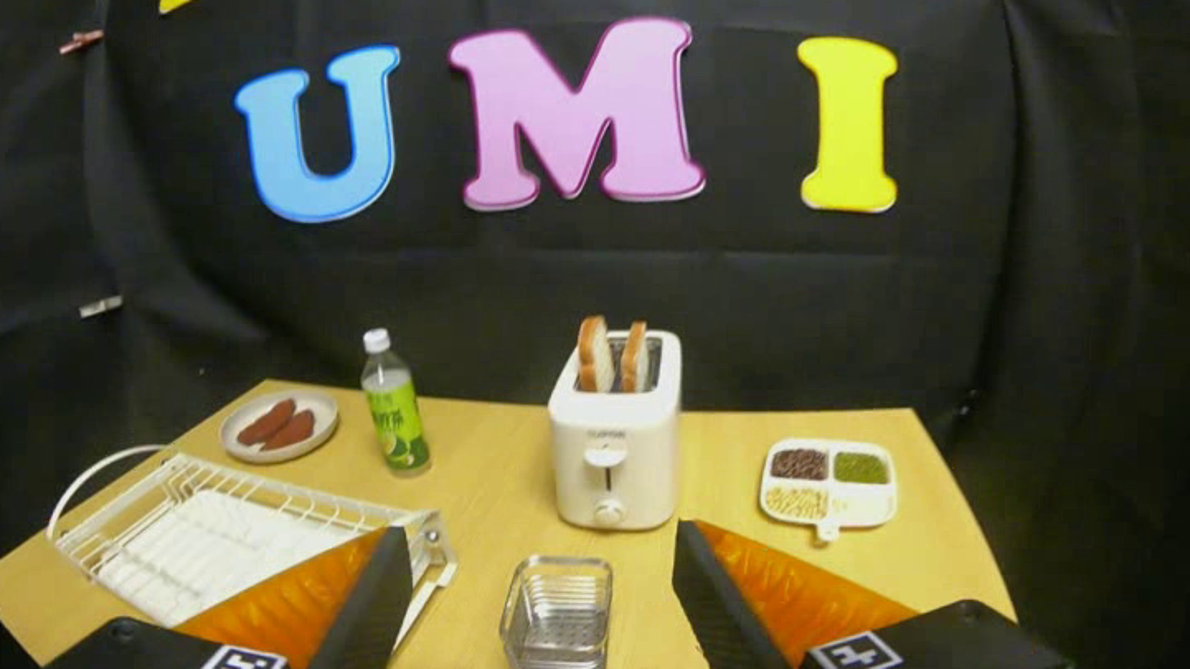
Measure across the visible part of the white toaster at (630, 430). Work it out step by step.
Real size ≈ 11.6 cm
Edges: (552, 430), (677, 430)
Size in pixels = 677 - 552 = 125 px
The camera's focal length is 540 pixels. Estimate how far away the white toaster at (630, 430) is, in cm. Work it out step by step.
Depth = focal length * real size / size in pixels = 540 * 11.6 / 125 = 50.1 cm
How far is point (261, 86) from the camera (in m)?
0.769
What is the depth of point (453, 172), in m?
0.778
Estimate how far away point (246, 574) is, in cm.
45.0
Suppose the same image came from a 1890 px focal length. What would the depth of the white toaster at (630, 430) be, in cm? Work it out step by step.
Depth = focal length * real size / size in pixels = 1890 * 11.6 / 125 = 175.4 cm
